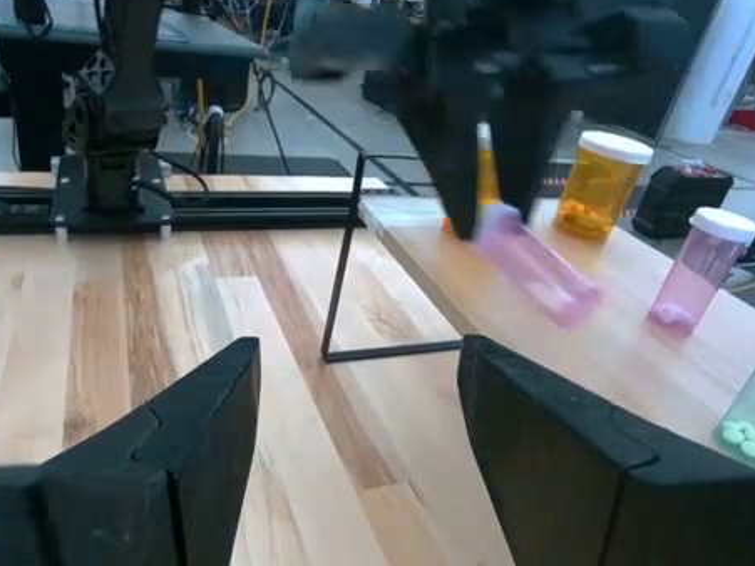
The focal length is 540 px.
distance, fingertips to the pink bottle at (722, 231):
24.2cm
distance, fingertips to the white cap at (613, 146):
31.8cm
